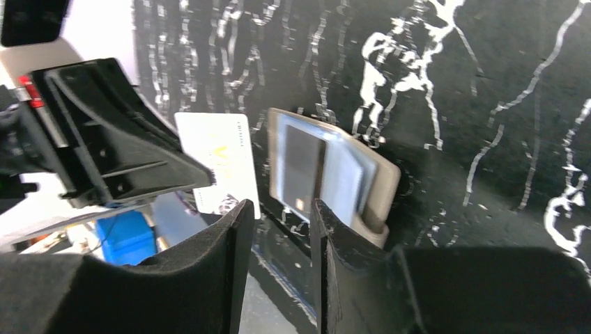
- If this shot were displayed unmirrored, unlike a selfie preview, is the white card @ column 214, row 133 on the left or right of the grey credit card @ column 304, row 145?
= left
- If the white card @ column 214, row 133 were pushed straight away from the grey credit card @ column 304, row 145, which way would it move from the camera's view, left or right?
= left
